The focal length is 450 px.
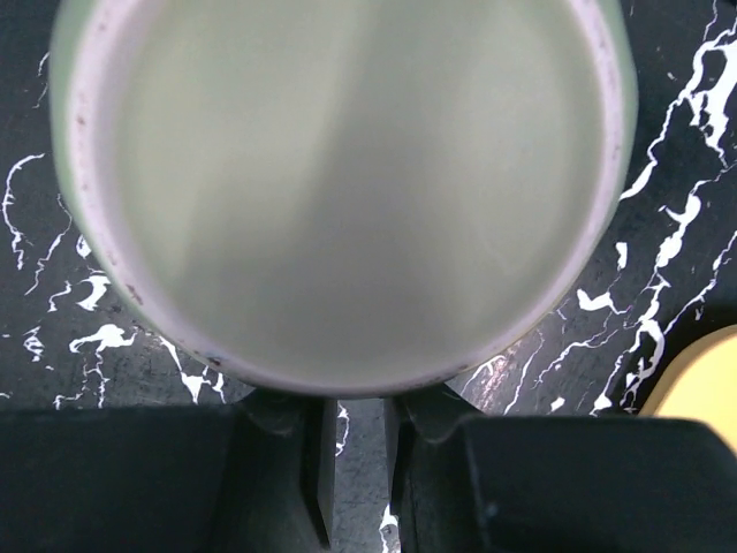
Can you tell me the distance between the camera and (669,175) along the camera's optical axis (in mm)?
162

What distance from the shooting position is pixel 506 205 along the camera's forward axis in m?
0.06

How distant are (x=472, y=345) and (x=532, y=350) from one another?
0.12 metres

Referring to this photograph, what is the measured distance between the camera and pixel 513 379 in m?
0.18

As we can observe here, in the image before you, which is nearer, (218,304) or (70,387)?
(218,304)

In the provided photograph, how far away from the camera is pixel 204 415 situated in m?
0.04

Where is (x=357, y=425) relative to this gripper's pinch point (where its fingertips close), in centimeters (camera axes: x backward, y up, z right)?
(-3.5, -4.0, -0.3)

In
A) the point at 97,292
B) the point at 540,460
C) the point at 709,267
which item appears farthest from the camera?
the point at 709,267

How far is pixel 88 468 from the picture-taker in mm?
31

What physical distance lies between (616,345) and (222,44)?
18.8 centimetres

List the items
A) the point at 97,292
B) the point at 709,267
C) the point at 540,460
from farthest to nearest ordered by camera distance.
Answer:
the point at 709,267 → the point at 97,292 → the point at 540,460

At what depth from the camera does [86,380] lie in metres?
0.17

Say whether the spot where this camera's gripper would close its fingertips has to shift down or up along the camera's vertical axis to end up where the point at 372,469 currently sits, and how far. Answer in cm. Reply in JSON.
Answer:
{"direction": "down", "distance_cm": 6.2}

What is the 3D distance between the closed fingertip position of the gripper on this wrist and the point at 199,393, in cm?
7.1

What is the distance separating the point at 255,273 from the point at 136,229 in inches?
0.63

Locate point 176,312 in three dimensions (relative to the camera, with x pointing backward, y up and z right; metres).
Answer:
(-0.065, -0.005, -0.028)

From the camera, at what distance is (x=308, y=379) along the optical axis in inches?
2.88

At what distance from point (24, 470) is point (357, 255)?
0.04 meters

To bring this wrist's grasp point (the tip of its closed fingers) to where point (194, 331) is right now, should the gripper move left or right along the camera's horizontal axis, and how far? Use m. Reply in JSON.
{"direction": "left", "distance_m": 0.024}

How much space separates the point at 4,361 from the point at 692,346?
261 millimetres

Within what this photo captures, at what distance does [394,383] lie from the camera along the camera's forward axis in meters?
0.08

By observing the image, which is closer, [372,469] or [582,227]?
[582,227]

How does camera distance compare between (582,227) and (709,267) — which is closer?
(582,227)

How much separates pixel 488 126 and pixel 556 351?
148 mm

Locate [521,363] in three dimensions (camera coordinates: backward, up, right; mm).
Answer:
(-182, -34, 61)

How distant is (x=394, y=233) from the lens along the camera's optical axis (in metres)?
0.06

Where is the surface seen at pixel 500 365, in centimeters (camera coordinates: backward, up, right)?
(-18.1, -3.4, 5.3)
